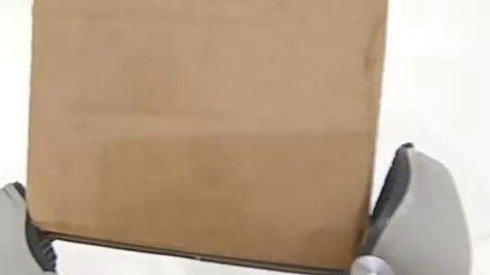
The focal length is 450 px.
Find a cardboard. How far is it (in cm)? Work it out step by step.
Location: (209, 32)
Endpoints: (33, 59), (380, 77)
Size in the image = √((380 - 33)² + (77 - 59)²) = 347 px
Actual size ≈ 7.4 cm
Depth = focal length × actual size / size in the image = 450 × 7.4 / 347 = 9.6 cm
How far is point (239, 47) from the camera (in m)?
0.090
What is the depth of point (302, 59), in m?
0.088
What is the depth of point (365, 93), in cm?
8.7
